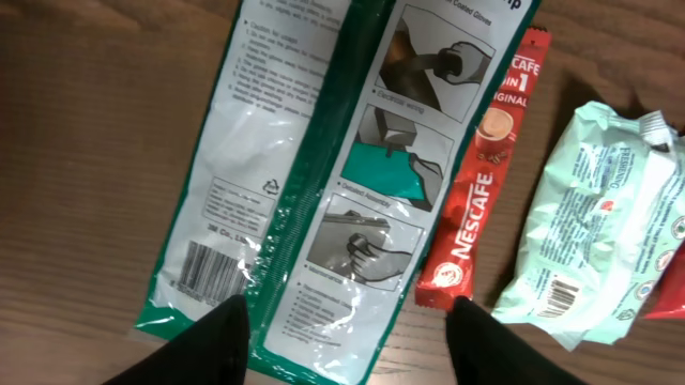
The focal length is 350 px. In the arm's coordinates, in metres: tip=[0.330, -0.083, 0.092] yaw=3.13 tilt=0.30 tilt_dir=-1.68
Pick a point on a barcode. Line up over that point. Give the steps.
Barcode: pixel (212, 279)
Spot straight below the gripper: (341, 230)
Offset right in the image ~ -0.070 m
Offset up in the image ~ -0.029 m
Image right, in the arm's axes = (cos(yaw), sin(yaw)) = (cos(3.13), sin(3.13)) = (-1.000, 0.012)
Image up, in the arm's axes = (-sin(yaw), cos(yaw)) = (-0.012, -1.000)
Move = offset right * image right + offset up * image up = -0.070 * (-1.000, 0.012) + (-0.029) * (-0.012, -1.000) = (0.070, 0.028) m
Target = tip + move = (0.330, -0.083) + (0.070, 0.028) = (0.400, -0.055) m
Distance to move = sqrt(0.070**2 + 0.028**2) = 0.075 m
Lined up before moving (within 0.02 m)? 0.075 >= 0.02, so no
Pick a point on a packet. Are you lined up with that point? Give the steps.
Packet: pixel (445, 279)
Spot straight below the gripper: (341, 230)
Offset right in the image ~ 0.057 m
Offset up in the image ~ -0.029 m
Image right, in the arm's axes = (cos(yaw), sin(yaw)) = (cos(3.13), sin(3.13)) = (-1.000, 0.012)
Image up, in the arm's axes = (-sin(yaw), cos(yaw)) = (-0.012, -1.000)
Move = offset right * image right + offset up * image up = 0.057 * (-1.000, 0.012) + (-0.029) * (-0.012, -1.000) = (-0.057, 0.030) m
Target = tip + move = (0.330, -0.083) + (-0.057, 0.030) = (0.273, -0.053) m
Distance to move = sqrt((-0.057)**2 + 0.030**2) = 0.064 m
Lined up (within 0.02 m)? 0.064 >= 0.02, so no
